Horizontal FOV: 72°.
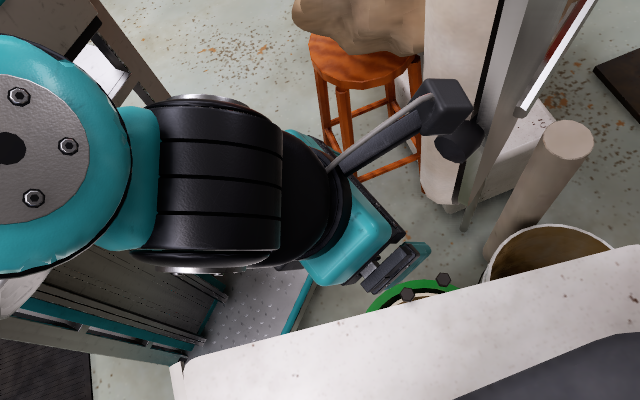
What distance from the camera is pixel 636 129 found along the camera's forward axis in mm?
1552

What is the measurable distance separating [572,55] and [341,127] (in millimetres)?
1177

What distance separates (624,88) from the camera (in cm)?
159.4

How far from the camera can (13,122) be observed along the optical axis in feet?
0.39

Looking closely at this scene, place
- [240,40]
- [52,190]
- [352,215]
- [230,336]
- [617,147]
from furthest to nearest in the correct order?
[240,40] → [617,147] → [230,336] → [352,215] → [52,190]

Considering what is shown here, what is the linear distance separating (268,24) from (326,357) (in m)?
1.80

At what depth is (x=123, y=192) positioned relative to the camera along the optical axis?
0.463 feet

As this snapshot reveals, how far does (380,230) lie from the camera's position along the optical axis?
9.98 inches

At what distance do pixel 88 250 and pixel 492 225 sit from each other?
4.012 ft

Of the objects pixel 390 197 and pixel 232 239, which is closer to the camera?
pixel 232 239

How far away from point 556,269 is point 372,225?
20.75 inches

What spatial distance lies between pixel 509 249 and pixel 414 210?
45.6cm

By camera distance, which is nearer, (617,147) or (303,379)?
(303,379)

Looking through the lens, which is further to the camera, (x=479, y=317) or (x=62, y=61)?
(x=479, y=317)

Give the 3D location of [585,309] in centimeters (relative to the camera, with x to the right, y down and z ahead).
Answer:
(38.0, 15.7, 62.6)

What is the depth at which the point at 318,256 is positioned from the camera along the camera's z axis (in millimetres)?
260

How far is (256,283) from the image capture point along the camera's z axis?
4.590 ft

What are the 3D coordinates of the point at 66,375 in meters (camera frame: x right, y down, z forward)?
(-0.875, 0.606, 1.511)

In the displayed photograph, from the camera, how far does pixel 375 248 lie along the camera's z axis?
0.27m

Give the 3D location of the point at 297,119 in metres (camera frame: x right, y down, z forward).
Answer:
(-0.093, -0.334, 1.817)

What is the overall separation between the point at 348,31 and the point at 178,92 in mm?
1374

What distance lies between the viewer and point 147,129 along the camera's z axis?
0.526 feet

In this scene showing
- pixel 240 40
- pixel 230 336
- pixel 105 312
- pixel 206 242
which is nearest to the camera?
pixel 206 242
